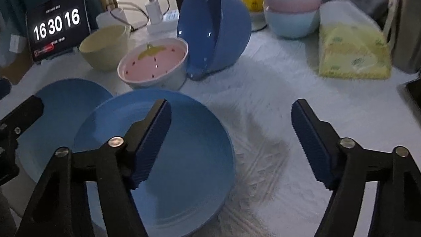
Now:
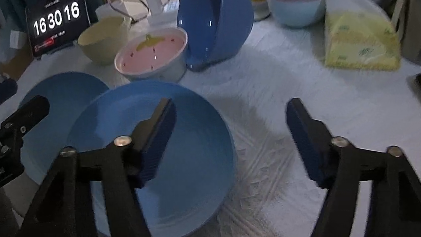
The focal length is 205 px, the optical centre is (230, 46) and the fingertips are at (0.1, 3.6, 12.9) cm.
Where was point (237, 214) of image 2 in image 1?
[237, 213]
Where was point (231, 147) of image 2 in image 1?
[231, 152]
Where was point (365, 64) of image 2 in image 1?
[357, 73]
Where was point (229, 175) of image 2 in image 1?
[229, 176]
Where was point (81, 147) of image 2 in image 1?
[77, 148]
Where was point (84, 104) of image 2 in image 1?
[88, 110]
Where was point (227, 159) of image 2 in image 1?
[227, 159]
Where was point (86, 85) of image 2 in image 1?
[88, 91]
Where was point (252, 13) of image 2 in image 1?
[249, 24]
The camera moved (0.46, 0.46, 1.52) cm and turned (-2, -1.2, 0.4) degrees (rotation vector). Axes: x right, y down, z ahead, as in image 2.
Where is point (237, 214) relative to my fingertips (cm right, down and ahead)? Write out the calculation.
Match in image 1: (237, 213)
Lens distortion: too large to triangulate
Estimated depth ≈ 13.6 cm
Right of the camera ≈ 0.6 cm
Down from the camera ≈ 14.8 cm
Offset = (right, down, depth) − fingertips = (0.6, 14.8, 13.6) − (0.1, 3.6, 12.9) = (0.5, 11.2, 0.7) cm
Between the fingers? no
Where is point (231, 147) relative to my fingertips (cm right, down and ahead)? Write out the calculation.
Match in image 1: (231, 152)
Lens distortion: too large to triangulate
Estimated depth ≈ 17.6 cm
Right of the camera ≈ 0.2 cm
Down from the camera ≈ 9.6 cm
Offset = (right, down, depth) − fingertips = (0.2, 9.6, 17.6) − (0.1, 3.6, 12.9) = (0.1, 6.0, 4.7) cm
Between the fingers? no
